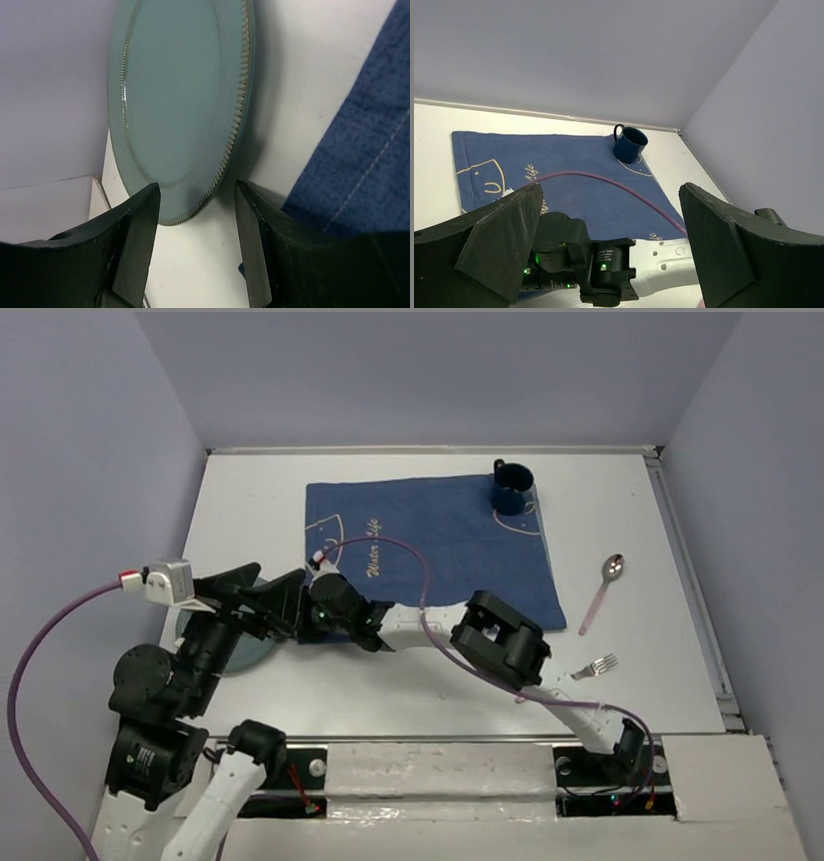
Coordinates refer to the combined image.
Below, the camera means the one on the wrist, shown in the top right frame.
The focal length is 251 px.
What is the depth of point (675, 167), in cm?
91.2
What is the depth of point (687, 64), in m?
0.899
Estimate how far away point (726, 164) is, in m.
0.981
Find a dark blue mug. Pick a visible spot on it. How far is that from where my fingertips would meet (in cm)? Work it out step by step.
Where the fingertips would meet: pixel (610, 185), depth ≈ 14.9 cm
Dark blue mug: pixel (628, 144), depth ≈ 75.4 cm
Ahead = object depth - fingertip depth = 75.4 - 14.9 = 60.5 cm
Right of the fingertips ≈ 3.0 cm
Down from the fingertips ≈ -5.5 cm
Straight-line distance = sqrt(ahead^2 + right^2 + down^2) = sqrt(60.5^2 + 3.0^2 + (-5.5)^2) = 60.8 cm
